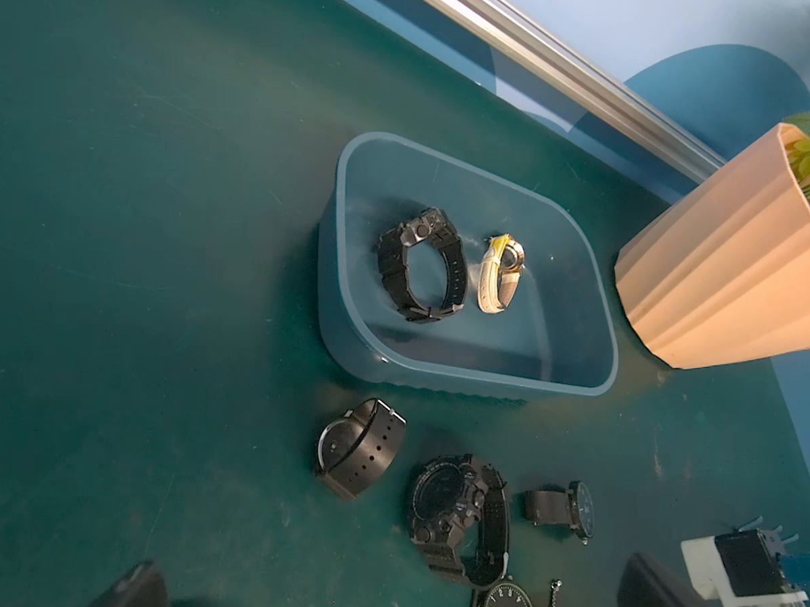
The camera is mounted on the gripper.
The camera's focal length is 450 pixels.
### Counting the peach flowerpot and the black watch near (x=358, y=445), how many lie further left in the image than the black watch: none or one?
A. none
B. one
A

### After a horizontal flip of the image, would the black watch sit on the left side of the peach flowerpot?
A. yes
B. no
B

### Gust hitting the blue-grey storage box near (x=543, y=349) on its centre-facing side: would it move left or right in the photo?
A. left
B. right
B

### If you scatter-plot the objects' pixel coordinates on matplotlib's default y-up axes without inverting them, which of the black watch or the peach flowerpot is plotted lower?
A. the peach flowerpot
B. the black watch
A

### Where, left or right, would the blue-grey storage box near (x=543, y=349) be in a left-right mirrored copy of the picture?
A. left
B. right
A

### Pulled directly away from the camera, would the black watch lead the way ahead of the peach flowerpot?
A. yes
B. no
B

